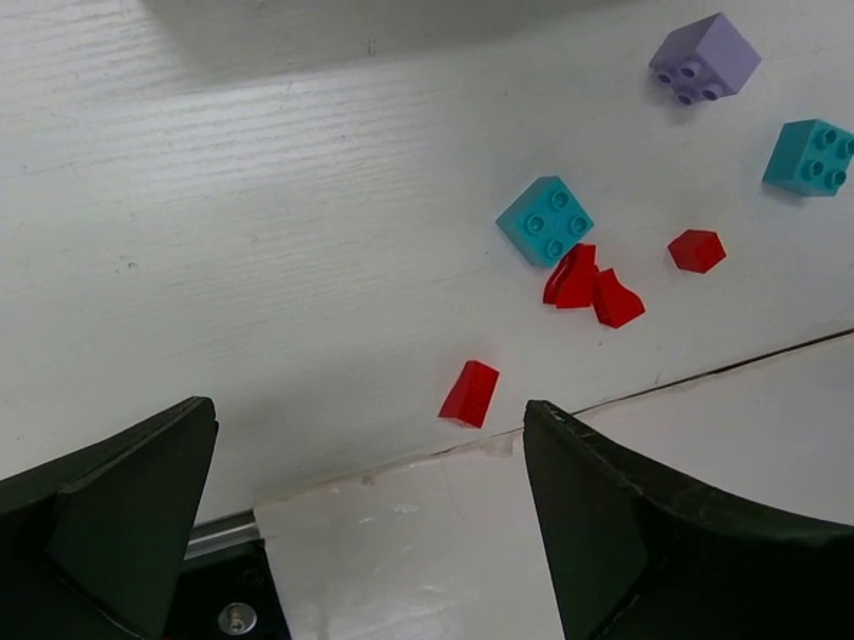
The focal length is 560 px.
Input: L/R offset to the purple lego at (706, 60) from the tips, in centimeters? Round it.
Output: right by 15 centimeters
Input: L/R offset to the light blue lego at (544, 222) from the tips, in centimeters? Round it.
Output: right by 8 centimeters
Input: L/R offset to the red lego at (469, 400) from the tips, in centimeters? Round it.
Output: right by 5 centimeters
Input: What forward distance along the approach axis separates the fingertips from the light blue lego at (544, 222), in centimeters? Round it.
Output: approximately 13 centimeters
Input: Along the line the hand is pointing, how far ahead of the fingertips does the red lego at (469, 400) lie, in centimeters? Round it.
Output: approximately 8 centimeters
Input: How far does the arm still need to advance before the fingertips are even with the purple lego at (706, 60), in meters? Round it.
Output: approximately 0.18 meters
